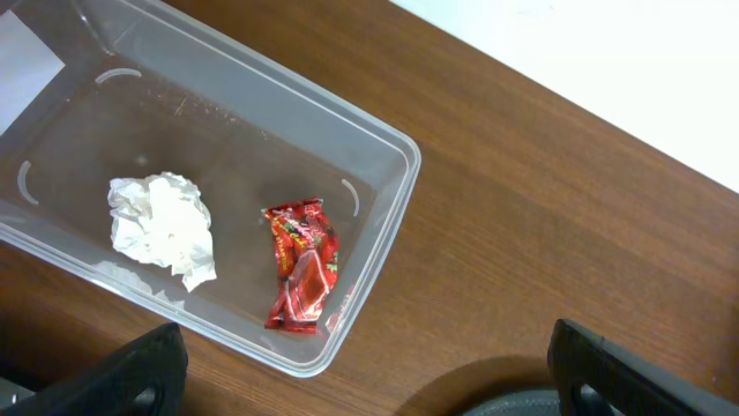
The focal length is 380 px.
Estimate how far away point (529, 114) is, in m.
0.442
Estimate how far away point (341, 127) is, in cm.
30.5
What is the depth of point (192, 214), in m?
0.288
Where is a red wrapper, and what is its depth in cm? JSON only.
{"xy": [306, 240], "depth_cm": 32.1}
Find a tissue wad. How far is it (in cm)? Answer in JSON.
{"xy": [159, 214], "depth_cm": 28.2}
